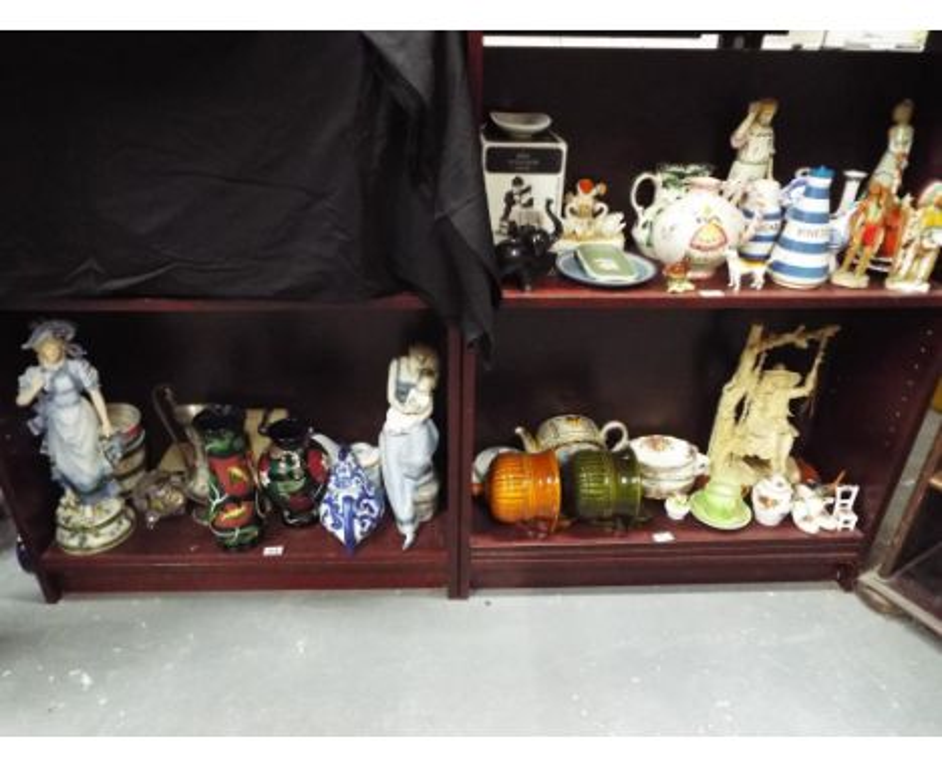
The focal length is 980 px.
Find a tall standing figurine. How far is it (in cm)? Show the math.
Pixel: (75, 439)
Endpoints: (45, 321), (101, 550)
Size in pixels = √((101 - 45)² + (550 - 321)²) = 236 px
Physical size ≈ 42.0 cm
Depth = focal length × physical size / size in pixels = 980 × 42.0 / 236 = 174.4 cm
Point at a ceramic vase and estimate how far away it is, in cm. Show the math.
Pixel: (230, 478)
Endpoints: (218, 407), (240, 548)
Size in pixels = √((240 - 218)² + (548 - 407)²) = 143 px
Physical size ≈ 26.1 cm
Depth = focal length × physical size / size in pixels = 980 × 26.1 / 143 = 178.9 cm
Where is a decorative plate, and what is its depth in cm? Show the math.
Pixel: (580, 274)
Endpoints: (556, 268), (657, 272)
Size in pixels = √((657 - 556)² + (272 - 268)²) = 101 px
Physical size ≈ 17.1 cm
Depth = focal length × physical size / size in pixels = 980 × 17.1 / 101 = 165.9 cm
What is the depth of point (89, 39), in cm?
137.9
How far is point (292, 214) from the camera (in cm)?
147.7
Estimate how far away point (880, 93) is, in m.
1.688
